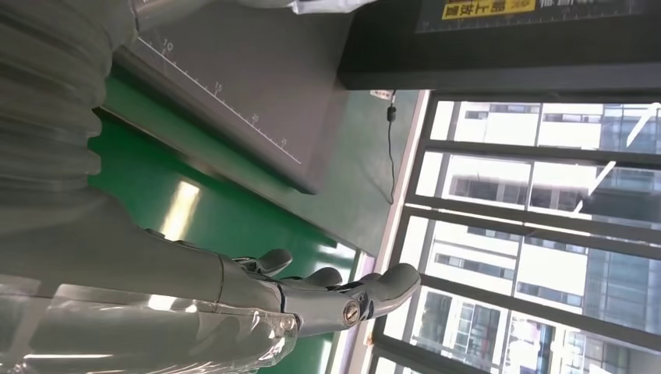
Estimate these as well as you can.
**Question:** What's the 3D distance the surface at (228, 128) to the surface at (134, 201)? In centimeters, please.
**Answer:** 10.1 cm.

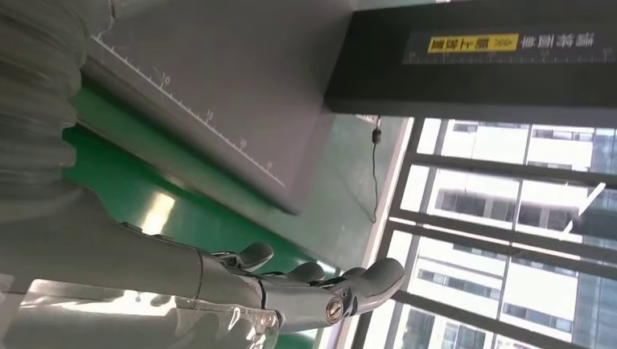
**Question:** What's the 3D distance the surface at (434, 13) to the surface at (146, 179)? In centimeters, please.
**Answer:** 34.7 cm.

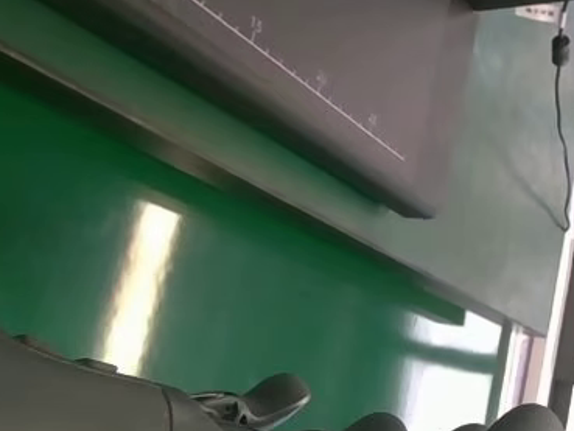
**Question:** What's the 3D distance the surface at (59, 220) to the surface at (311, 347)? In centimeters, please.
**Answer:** 19.1 cm.

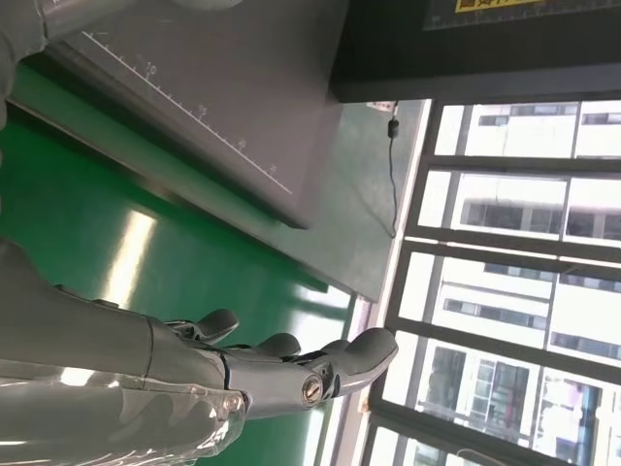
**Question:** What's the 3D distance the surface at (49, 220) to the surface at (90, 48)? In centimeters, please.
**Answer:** 11.8 cm.

